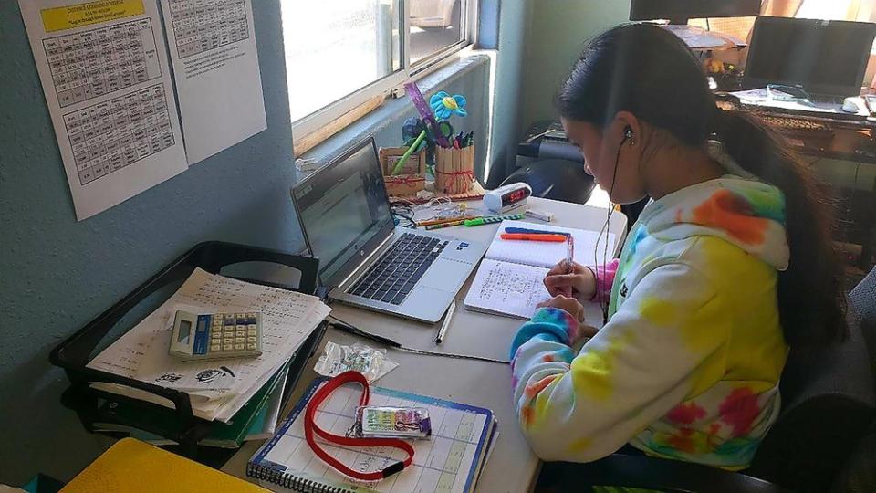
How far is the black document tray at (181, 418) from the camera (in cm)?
82.8
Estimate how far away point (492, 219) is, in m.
1.550
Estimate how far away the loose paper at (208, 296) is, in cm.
89.8
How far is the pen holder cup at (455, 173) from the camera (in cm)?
168.7
